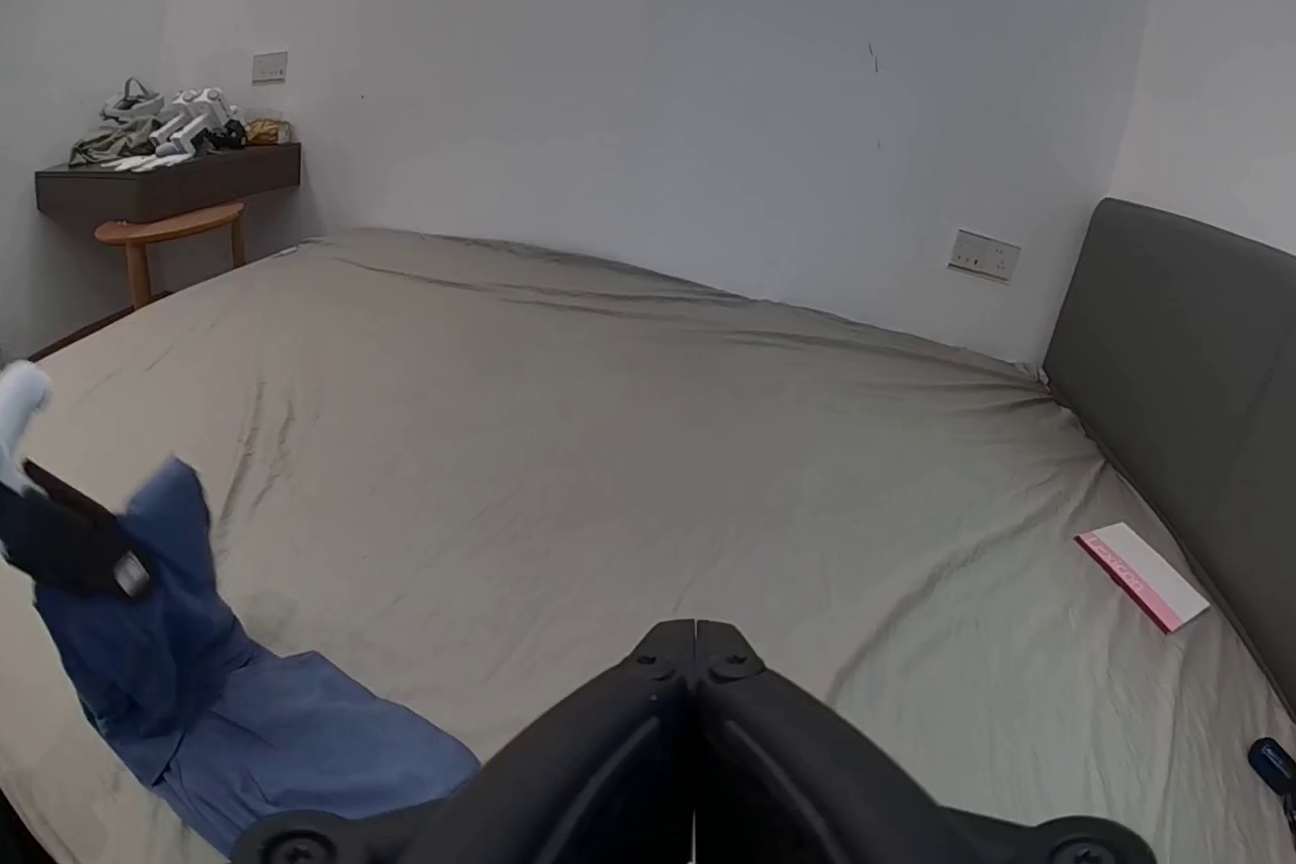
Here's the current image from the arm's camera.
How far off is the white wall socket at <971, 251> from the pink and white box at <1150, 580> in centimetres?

About 91.2cm

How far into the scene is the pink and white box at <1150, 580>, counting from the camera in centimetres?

About 62.1cm

